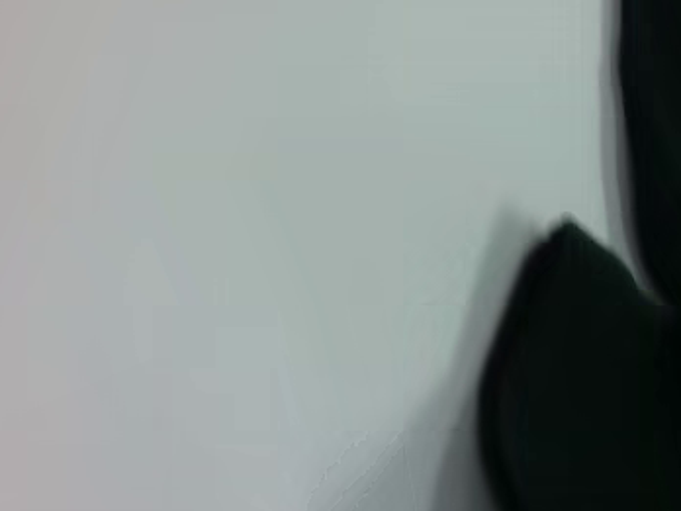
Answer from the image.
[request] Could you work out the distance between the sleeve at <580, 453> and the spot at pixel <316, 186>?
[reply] approx. 7.6 cm
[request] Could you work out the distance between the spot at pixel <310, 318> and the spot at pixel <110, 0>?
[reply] approx. 7.0 cm
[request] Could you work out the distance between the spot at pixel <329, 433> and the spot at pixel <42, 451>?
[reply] approx. 5.2 cm
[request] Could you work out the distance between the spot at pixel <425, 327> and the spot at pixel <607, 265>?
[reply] approx. 5.8 cm
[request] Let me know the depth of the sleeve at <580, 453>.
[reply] approx. 24.0 cm
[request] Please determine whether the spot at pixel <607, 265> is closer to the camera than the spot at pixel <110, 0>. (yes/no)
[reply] no
